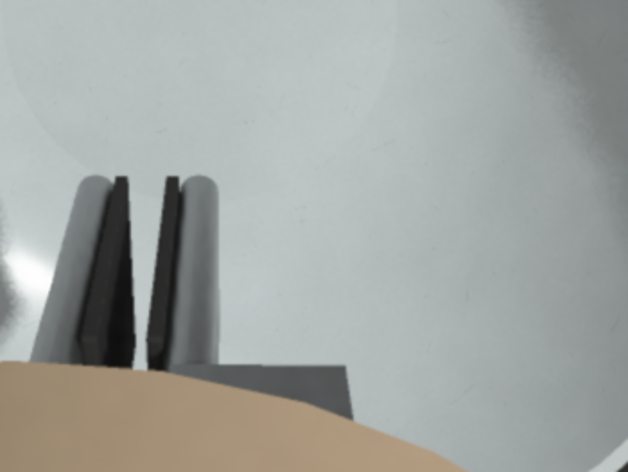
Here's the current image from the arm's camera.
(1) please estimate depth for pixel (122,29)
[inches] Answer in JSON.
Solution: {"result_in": 7.1}
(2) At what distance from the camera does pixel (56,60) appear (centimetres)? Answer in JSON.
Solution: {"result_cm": 18.2}
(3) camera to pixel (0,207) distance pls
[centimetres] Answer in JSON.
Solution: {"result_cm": 19.0}
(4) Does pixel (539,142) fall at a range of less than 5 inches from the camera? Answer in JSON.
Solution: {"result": false}
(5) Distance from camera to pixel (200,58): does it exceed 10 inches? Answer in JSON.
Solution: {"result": false}
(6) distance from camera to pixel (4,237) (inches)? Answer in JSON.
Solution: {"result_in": 7.5}
